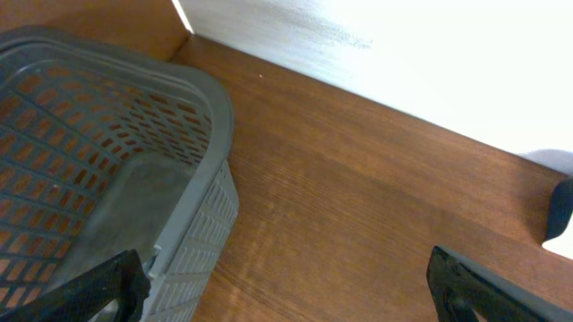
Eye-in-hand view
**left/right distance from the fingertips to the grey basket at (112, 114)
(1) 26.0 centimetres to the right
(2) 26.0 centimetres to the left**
2

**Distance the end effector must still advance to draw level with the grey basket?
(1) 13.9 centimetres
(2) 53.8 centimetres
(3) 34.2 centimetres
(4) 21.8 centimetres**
3

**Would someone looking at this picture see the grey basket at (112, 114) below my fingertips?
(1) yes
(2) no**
2

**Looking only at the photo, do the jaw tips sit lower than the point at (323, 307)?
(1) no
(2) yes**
1

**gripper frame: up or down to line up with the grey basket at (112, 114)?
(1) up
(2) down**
2

